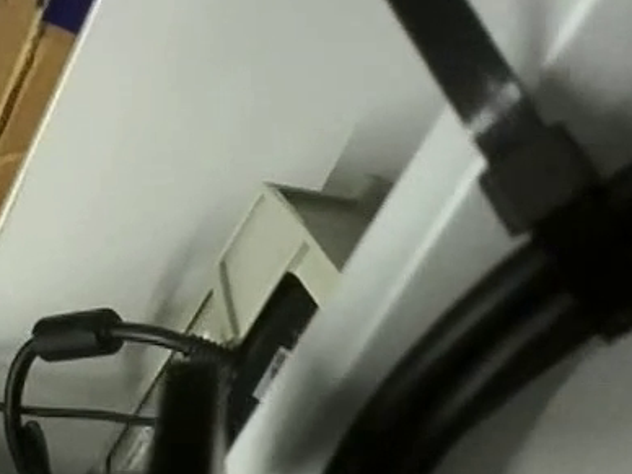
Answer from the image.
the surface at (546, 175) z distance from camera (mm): 140
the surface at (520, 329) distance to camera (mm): 150
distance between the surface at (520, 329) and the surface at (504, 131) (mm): 25
